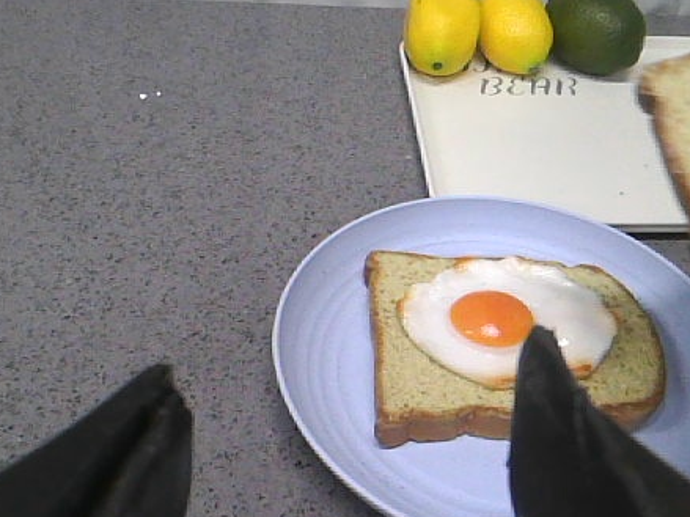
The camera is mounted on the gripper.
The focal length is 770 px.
the plate @ [335, 365] depth from viewpoint:
38.2 centimeters
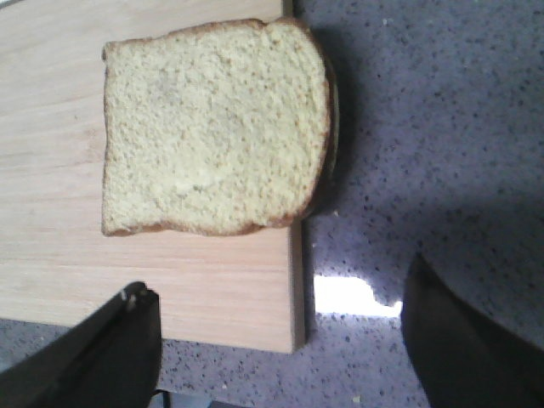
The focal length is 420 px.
point [301, 237] depth from viewpoint:
22.7 centimeters
